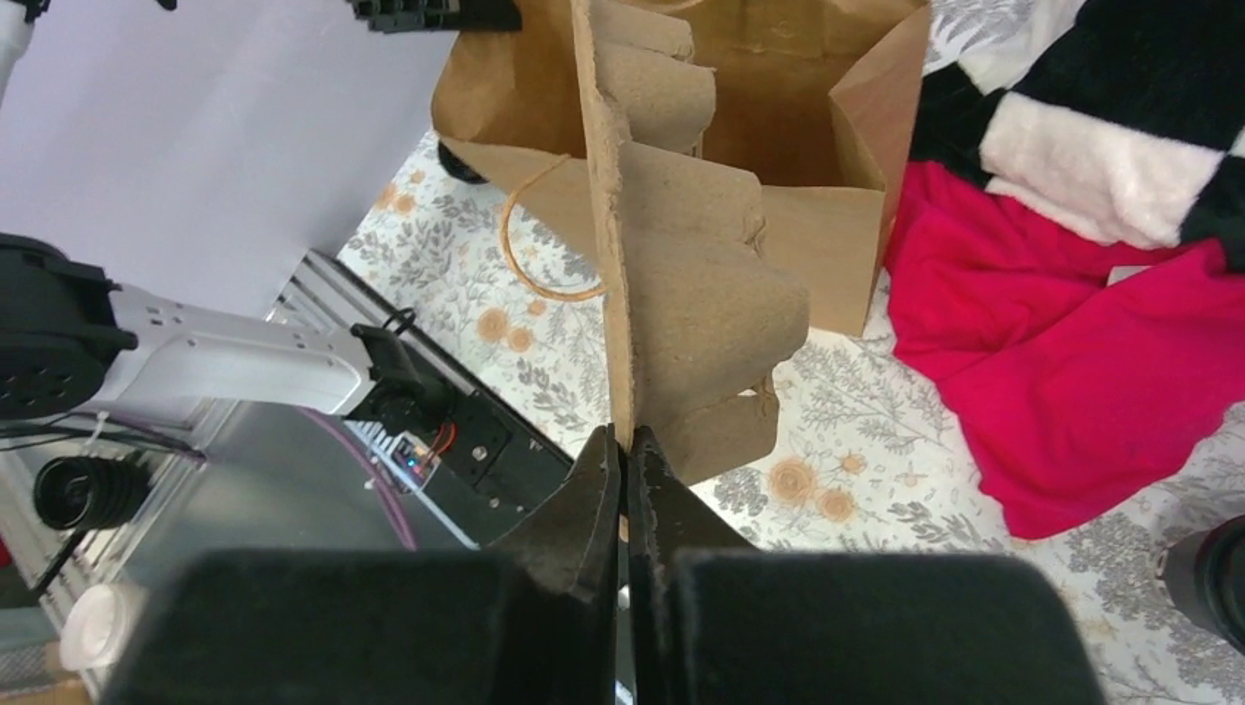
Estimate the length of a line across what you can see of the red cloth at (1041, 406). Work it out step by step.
Physical span ≈ 24.3 cm
Endpoints: (1008, 527), (1087, 241)
Span in pixels = √((1087 − 1008)² + (527 − 241)²) = 297 px
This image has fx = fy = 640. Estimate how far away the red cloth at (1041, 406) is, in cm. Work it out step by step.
Depth = focal length × physical span / span in pixels = 640 × 24.3 / 297 = 52.4 cm
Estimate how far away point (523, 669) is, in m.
0.04
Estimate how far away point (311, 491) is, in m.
0.73
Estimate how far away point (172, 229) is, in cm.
68.3
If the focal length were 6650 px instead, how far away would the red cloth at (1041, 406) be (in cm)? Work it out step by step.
Depth = focal length × physical span / span in pixels = 6650 × 24.3 / 297 = 544.1 cm
